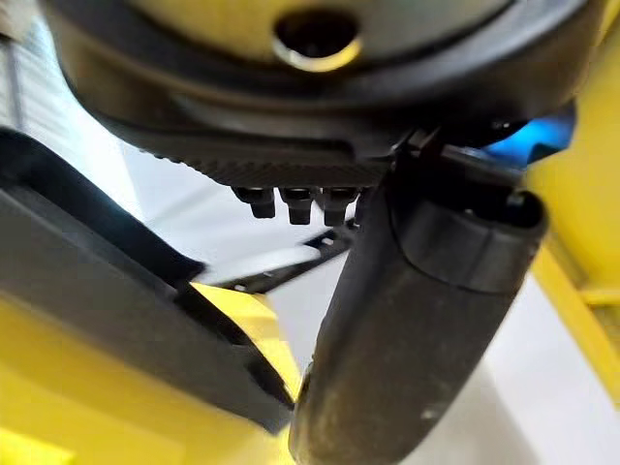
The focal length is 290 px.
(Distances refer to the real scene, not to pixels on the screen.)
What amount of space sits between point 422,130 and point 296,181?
0.112 feet

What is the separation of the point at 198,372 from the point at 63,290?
7.0cm

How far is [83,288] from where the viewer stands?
0.353 feet

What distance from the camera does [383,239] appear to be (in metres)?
0.063

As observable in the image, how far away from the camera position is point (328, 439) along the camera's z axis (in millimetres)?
87

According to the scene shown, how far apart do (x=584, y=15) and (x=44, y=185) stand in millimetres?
162

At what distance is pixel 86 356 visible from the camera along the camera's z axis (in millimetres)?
132

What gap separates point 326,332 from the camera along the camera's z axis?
0.264ft

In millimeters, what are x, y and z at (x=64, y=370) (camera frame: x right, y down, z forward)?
(-109, 52, 124)

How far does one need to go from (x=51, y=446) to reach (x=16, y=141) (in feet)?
0.383

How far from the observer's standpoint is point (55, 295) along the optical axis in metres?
0.104

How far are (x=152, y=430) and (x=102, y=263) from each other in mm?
88

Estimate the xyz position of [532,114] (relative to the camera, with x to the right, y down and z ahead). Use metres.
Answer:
(0.038, -0.024, 0.053)

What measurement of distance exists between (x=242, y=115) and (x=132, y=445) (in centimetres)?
15.7

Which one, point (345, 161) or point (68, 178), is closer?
point (345, 161)

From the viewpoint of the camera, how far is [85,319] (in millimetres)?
111

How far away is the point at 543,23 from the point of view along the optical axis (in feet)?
0.136

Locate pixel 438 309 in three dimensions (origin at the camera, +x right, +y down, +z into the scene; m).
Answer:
(0.024, 0.013, 0.062)

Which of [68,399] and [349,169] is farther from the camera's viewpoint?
[68,399]

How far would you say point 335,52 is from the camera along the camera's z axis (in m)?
0.047
